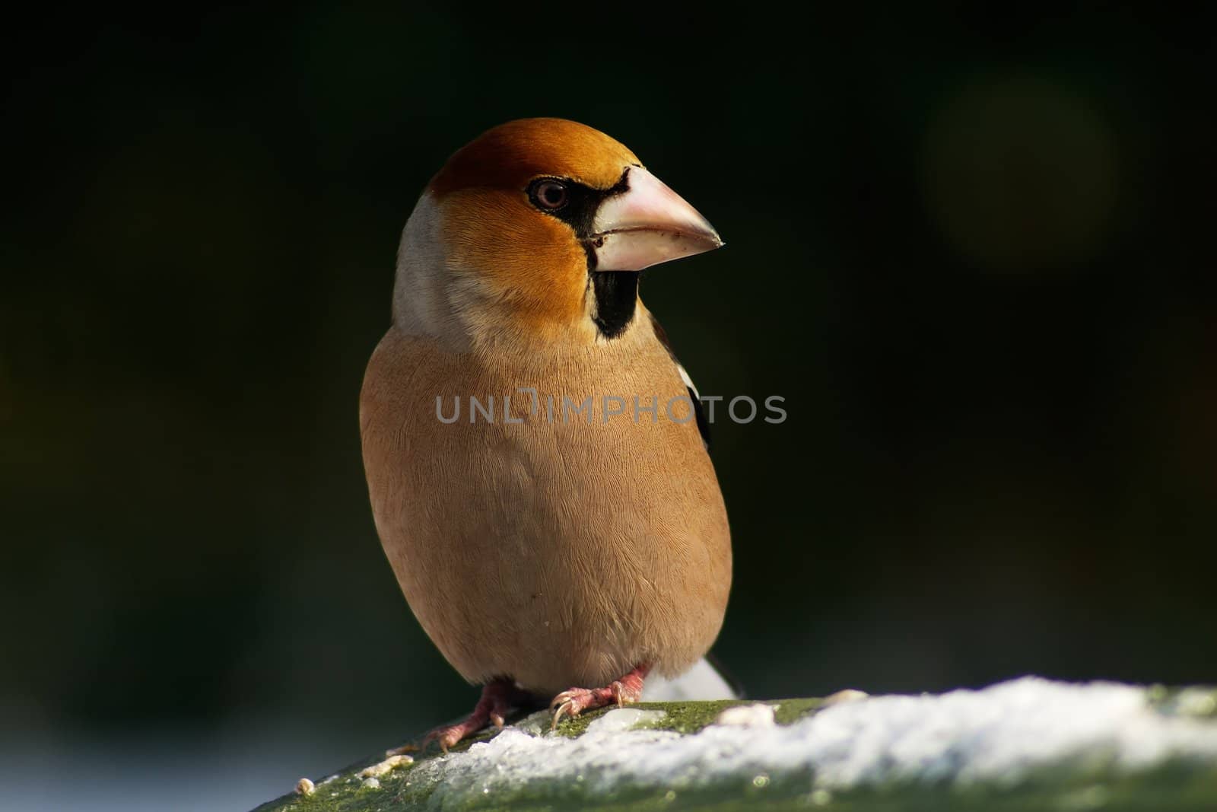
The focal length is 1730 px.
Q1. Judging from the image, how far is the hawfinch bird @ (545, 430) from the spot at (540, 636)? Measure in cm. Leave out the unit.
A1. 4.1

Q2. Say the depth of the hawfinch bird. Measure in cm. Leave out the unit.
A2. 32.8

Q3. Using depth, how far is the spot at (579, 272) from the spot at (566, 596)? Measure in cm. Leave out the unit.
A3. 6.3

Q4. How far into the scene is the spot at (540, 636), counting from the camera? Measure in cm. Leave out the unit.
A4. 33.5

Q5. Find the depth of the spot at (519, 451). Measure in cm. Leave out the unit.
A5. 32.6

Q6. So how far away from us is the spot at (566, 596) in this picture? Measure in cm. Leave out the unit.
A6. 33.0

